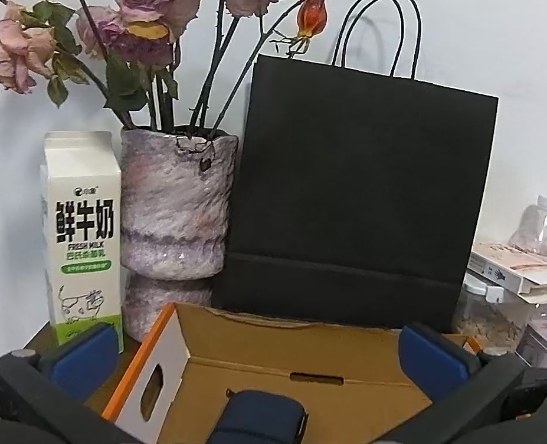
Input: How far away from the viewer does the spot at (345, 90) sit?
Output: about 40.9 cm
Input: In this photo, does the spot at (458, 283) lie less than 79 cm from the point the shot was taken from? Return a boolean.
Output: true
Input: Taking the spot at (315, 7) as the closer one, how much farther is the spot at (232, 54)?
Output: about 20.7 cm
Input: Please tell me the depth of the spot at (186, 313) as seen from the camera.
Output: about 43.7 cm
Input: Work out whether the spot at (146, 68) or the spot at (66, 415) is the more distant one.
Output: the spot at (146, 68)
